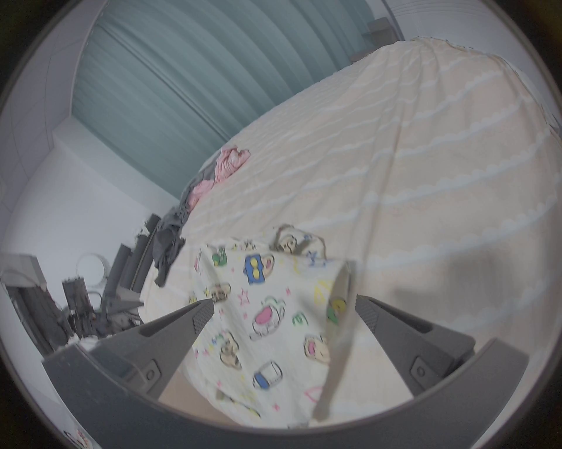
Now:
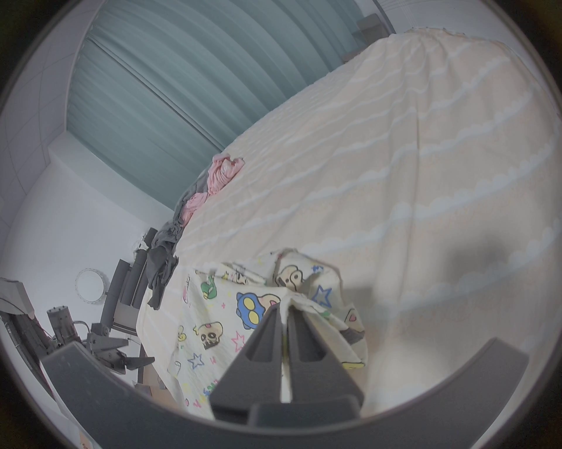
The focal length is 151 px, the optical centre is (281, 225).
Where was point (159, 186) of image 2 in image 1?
[162, 173]
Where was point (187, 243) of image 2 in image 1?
[194, 225]
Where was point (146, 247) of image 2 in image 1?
[147, 233]
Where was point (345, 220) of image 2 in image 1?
[331, 204]
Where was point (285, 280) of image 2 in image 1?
[284, 245]
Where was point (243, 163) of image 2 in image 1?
[249, 155]
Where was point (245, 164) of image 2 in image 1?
[251, 155]
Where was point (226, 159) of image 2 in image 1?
[234, 150]
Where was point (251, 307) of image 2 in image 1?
[255, 265]
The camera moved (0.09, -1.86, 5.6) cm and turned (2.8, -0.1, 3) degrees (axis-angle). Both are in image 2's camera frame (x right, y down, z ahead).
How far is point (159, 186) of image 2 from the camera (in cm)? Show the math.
In image 1: (162, 173)
Lens distortion: too large to triangulate
Depth ≈ 183.7 cm
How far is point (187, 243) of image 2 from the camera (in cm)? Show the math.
In image 1: (194, 225)
Lens distortion: too large to triangulate
Depth ≈ 52.6 cm
